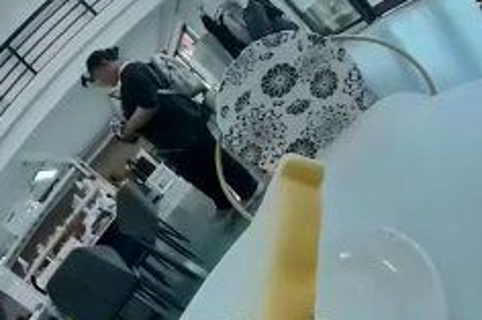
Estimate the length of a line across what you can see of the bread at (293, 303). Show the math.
True span ≈ 2.0 cm
Opposite edges: (260, 302), (315, 305)
Apparent span = √((315 - 260)² + (305 - 302)²) = 55 px
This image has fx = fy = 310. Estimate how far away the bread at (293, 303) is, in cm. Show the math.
Depth = focal length × true span / apparent span = 310 × 2.0 / 55 = 11.3 cm
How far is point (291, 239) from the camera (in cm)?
11.4
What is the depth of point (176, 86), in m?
2.032
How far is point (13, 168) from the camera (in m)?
3.770
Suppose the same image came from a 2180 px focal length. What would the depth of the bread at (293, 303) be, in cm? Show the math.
Depth = focal length × true span / apparent span = 2180 × 2.0 / 55 = 79.3 cm
